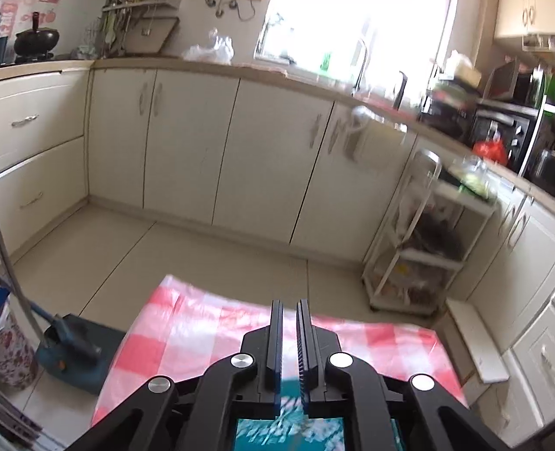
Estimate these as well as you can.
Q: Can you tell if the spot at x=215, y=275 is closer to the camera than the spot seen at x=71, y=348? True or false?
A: false
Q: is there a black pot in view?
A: Yes, there's a black pot at the top left.
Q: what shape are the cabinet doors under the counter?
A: The cabinet doors are rectangular.
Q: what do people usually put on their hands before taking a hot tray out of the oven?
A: Oven mitts
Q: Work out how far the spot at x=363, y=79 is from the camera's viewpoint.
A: It's about 53.1 inches away.
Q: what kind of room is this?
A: It's a kitchen with a long counter and cabinets.
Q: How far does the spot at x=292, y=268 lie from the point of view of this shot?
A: Roughly 47.8 inches.
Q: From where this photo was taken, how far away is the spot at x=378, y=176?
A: Close to 41.0 inches.
